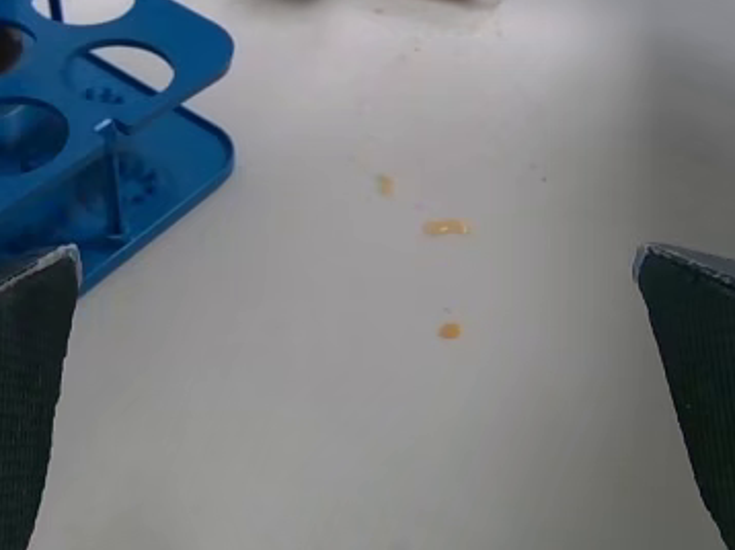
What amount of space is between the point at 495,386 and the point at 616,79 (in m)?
0.15

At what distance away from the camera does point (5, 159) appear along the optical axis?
184 mm

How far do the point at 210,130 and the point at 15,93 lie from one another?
0.07 m

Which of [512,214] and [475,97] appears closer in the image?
[512,214]

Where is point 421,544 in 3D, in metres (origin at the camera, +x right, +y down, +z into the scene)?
(0.011, 0.056, 0.176)

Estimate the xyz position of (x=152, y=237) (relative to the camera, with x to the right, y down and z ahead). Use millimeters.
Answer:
(-59, -10, 217)

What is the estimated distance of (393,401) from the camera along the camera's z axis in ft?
0.65

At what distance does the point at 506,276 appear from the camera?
0.23 metres

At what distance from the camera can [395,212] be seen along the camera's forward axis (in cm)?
23.9

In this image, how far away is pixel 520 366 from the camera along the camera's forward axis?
0.21 meters

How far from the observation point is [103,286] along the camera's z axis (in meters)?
0.20

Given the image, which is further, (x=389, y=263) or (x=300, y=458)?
(x=389, y=263)

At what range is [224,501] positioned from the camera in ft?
0.57

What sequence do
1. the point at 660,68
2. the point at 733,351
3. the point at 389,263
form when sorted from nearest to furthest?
the point at 733,351 → the point at 389,263 → the point at 660,68

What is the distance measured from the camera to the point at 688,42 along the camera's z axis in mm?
330

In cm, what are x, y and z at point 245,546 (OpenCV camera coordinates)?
(-2.5, 5.6, 16.9)

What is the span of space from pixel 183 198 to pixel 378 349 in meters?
0.07

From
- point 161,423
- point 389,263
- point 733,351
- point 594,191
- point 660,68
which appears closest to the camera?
point 733,351

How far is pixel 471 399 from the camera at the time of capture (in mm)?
202

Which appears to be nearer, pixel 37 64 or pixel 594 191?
pixel 37 64

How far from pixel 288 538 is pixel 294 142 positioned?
126 mm

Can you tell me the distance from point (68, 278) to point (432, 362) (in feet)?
0.41

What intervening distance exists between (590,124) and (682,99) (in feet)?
0.14
